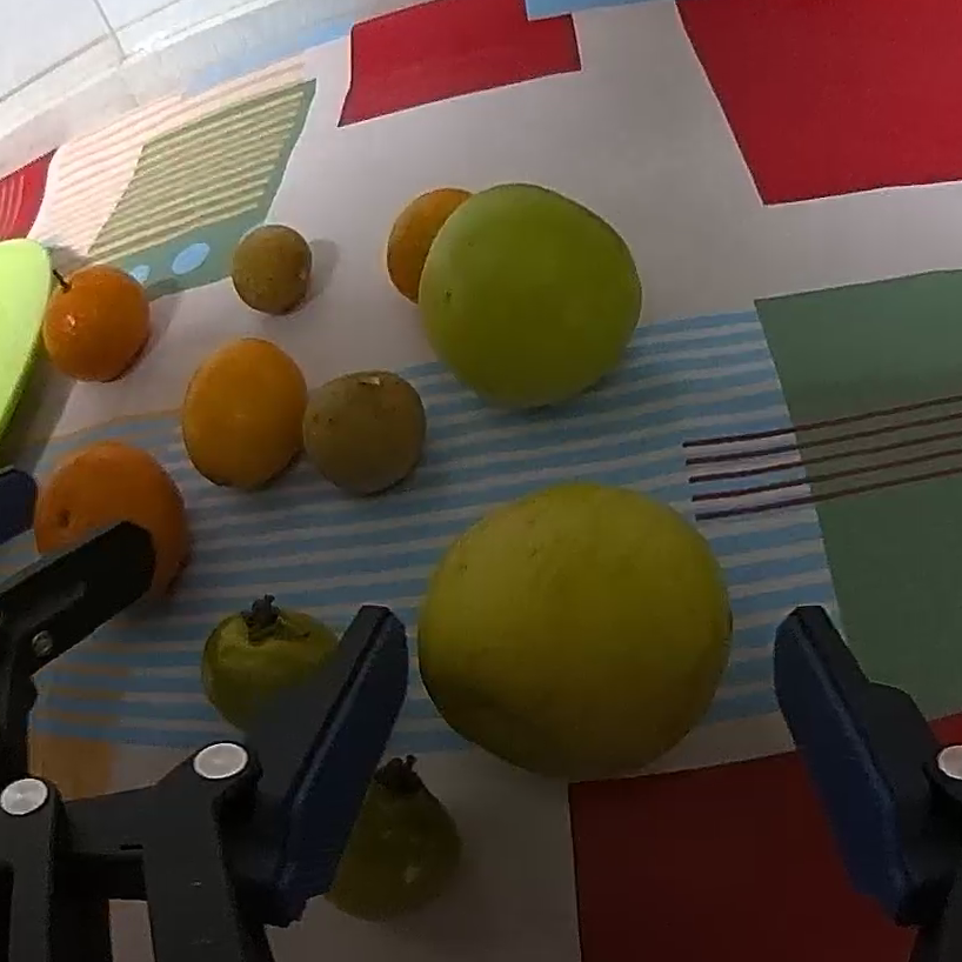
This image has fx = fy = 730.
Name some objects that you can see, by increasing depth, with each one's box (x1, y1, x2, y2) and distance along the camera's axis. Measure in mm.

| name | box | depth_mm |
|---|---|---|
| yellow-green pomelo | [417, 482, 731, 780] | 96 |
| yellow-green pomelo | [419, 185, 642, 408] | 143 |
| brown kiwi | [302, 372, 427, 495] | 153 |
| orange fruit | [181, 339, 307, 488] | 158 |
| orange fruit | [387, 187, 472, 302] | 184 |
| orange fruit | [42, 265, 149, 382] | 193 |
| brown kiwi | [231, 225, 312, 315] | 198 |

